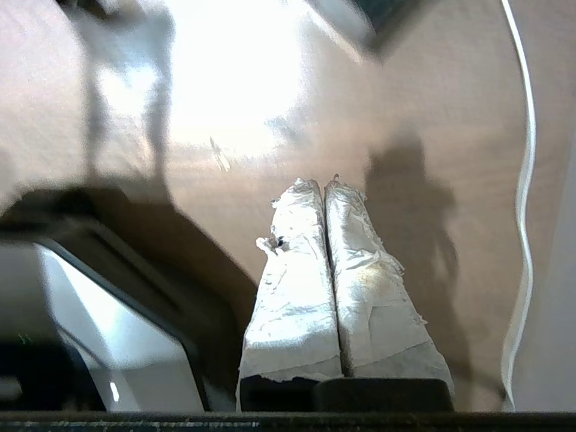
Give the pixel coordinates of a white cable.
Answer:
(526, 180)

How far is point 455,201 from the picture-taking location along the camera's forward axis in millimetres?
553

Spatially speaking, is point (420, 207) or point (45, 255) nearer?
point (45, 255)

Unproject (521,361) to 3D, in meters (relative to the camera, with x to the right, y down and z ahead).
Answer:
(0.378, 0.235, 0.619)

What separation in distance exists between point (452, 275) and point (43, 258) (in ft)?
1.73

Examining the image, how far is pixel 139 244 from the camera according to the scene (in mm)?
598

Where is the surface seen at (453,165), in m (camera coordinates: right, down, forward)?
(0.231, -0.071, 0.539)

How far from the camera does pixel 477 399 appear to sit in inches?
25.68

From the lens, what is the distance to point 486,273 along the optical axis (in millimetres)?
582

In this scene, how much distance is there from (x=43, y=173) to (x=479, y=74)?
24.94 inches

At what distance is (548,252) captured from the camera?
22.38 inches

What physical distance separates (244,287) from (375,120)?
0.32 metres

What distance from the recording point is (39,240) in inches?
12.44

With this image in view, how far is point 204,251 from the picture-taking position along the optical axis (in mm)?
594

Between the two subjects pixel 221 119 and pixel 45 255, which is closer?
pixel 45 255

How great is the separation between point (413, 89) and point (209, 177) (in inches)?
12.13

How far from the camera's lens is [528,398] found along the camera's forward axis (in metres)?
0.62
